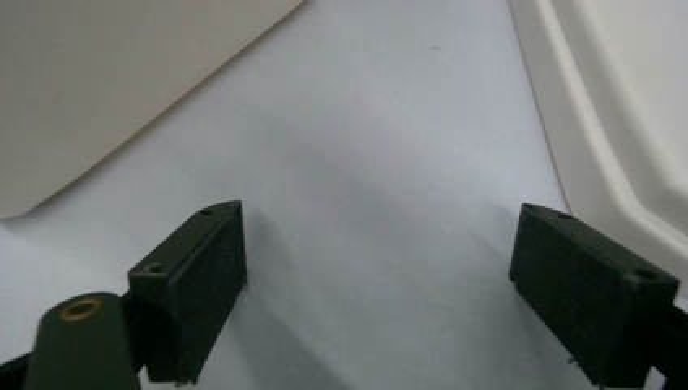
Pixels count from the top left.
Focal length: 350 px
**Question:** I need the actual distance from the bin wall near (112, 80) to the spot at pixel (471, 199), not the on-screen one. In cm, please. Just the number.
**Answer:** 11.6

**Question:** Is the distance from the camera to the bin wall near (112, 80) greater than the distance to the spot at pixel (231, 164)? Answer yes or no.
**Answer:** no

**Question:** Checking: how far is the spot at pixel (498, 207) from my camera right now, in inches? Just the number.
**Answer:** 4.5

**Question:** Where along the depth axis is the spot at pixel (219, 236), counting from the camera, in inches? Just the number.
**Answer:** 3.0

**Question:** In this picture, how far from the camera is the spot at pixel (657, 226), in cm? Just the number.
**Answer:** 9.0

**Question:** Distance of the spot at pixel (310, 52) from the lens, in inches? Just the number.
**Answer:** 5.9

